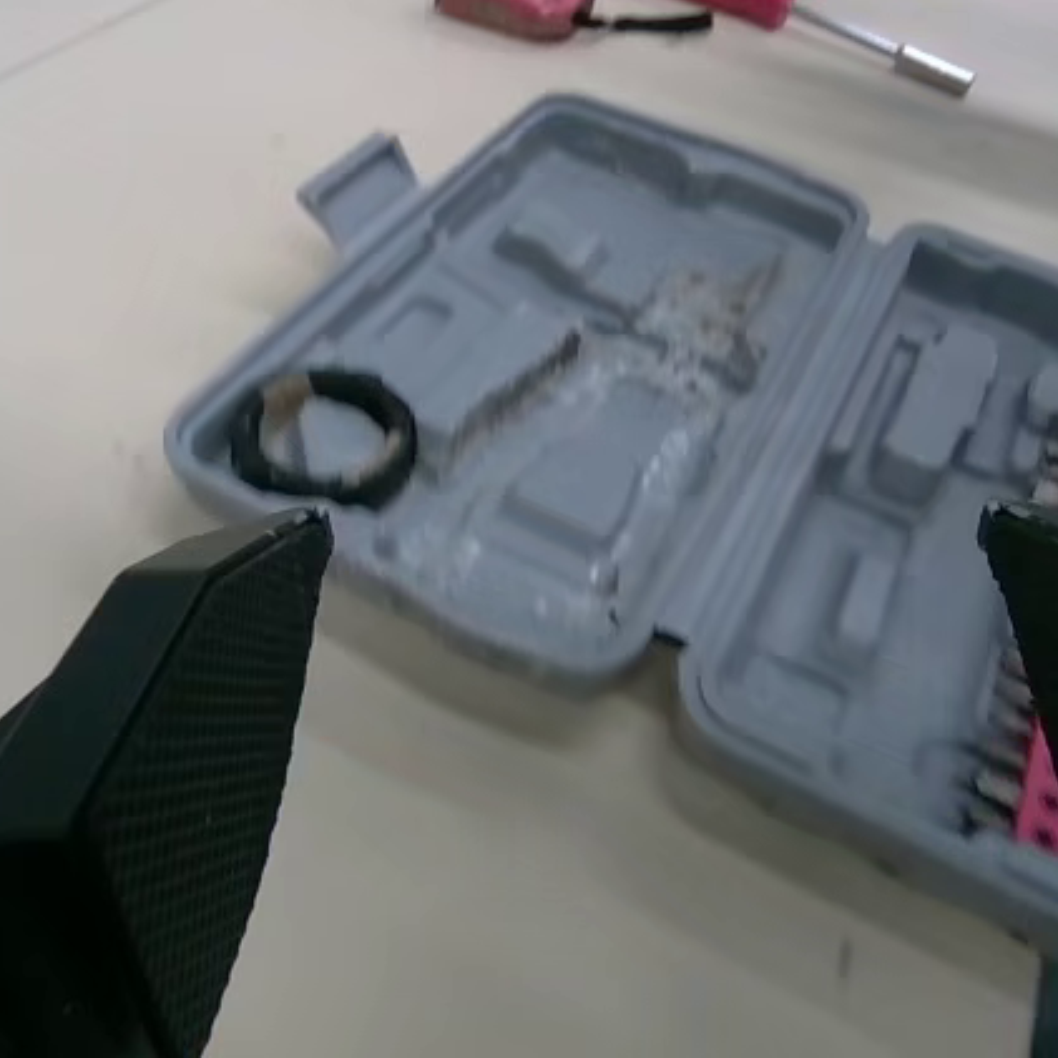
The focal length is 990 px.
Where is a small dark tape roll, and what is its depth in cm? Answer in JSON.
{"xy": [380, 478], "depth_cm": 22.5}
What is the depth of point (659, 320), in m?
0.276
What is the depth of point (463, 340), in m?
0.263
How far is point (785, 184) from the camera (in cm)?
31.5
